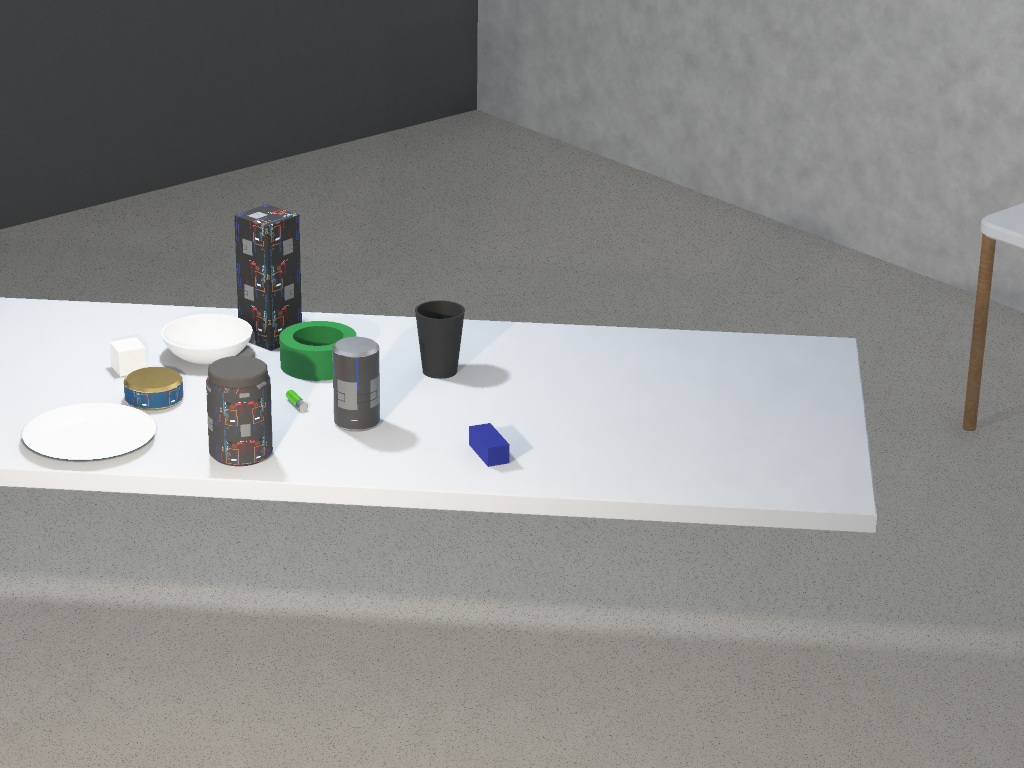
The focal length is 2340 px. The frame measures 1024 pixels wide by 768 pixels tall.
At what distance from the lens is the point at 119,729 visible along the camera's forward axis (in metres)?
3.792

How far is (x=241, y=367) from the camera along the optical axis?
3200mm

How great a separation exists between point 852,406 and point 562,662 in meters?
0.833

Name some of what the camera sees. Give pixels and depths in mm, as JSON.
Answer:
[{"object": "battery", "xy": [297, 400], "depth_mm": 3388}, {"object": "box", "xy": [268, 272], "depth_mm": 3527}]

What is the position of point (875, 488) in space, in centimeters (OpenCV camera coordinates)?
(71.6, 20.6, 461.6)

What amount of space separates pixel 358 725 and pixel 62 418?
2.629 ft

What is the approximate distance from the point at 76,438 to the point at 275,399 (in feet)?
0.995

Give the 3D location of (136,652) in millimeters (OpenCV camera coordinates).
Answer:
(-643, 460, 4011)

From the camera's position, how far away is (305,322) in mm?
3562

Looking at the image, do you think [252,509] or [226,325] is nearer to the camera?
[226,325]

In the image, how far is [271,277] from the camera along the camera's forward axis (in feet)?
11.598

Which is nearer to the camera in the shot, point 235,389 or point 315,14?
point 235,389

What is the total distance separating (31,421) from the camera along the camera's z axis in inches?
130.29

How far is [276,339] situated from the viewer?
3583 mm

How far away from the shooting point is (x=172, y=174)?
242.02 inches

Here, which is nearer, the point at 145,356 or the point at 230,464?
the point at 230,464

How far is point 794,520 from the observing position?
3.133 m

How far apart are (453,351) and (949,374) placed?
1.945m
